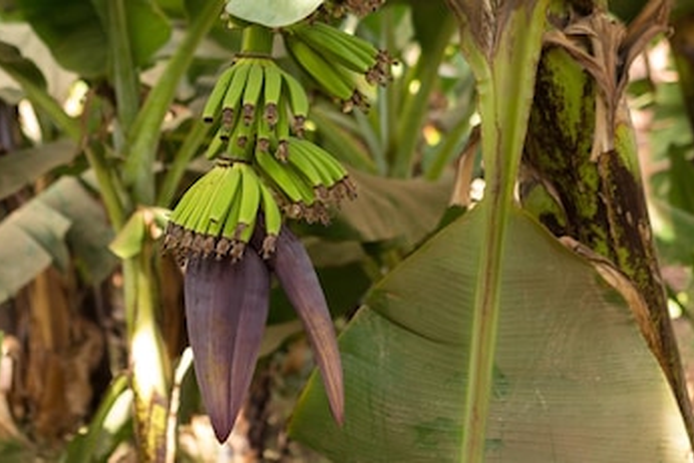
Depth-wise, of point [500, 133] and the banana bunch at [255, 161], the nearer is the banana bunch at [255, 161].
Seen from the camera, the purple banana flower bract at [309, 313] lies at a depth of 2.42 m.
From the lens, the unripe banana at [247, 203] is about 2.42 m away.
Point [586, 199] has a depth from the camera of 3.14 m.
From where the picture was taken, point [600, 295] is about 2.97 m away.
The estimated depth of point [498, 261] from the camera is 3.01 m.
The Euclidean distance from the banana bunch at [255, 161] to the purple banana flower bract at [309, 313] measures 0.21 m.
